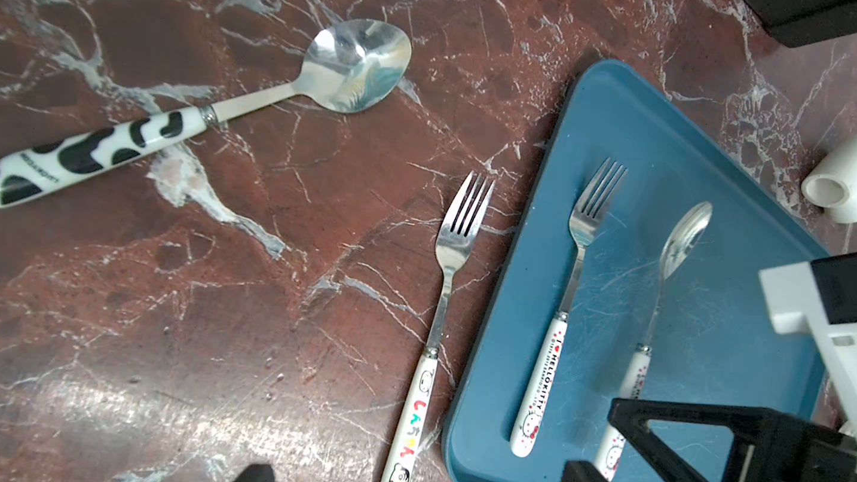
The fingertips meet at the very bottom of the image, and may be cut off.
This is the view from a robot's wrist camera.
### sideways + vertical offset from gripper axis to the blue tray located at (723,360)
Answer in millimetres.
Right by 251 mm and down by 136 mm.

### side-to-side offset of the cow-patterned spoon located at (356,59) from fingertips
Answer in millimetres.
Left by 27 mm.

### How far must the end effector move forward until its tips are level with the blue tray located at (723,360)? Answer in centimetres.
Around 19.4 cm.

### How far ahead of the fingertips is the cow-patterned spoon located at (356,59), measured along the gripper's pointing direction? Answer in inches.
Around 5.2 in.

